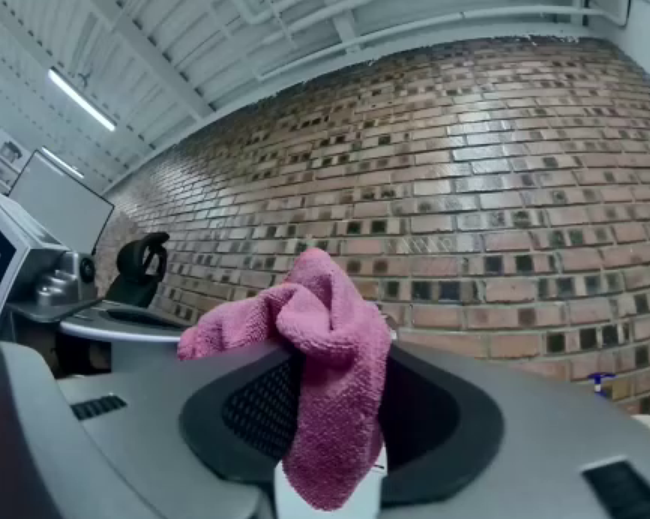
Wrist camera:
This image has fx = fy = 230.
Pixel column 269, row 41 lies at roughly 1087 mm from the camera.
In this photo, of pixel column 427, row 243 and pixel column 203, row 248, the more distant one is pixel column 203, row 248.
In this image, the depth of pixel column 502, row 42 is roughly 641 mm.
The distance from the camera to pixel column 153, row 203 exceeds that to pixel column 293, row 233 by 762 mm.
